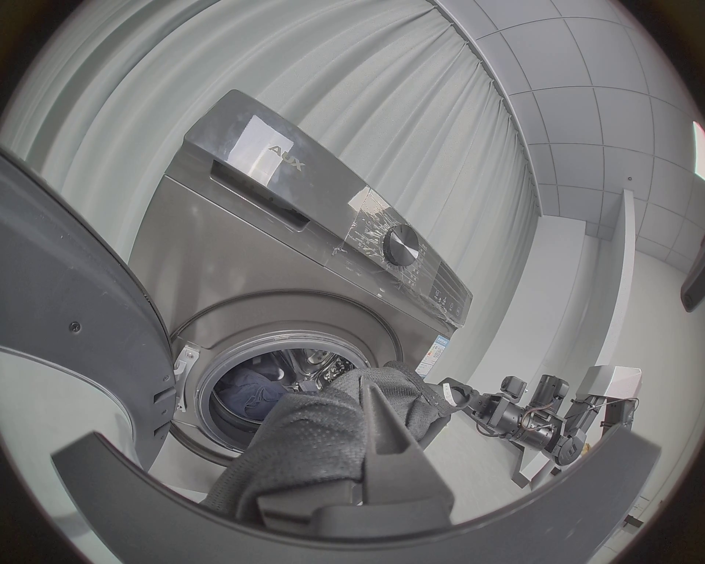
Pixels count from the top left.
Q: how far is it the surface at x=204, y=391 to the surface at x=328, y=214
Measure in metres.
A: About 0.304m.
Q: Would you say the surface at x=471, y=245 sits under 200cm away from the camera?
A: yes
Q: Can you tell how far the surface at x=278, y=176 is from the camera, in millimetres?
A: Approximately 177mm.
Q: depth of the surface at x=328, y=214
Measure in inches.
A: The depth is 8.3in.
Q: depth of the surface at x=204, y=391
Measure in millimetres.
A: About 212mm.
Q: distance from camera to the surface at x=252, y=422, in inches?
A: The depth is 13.7in.
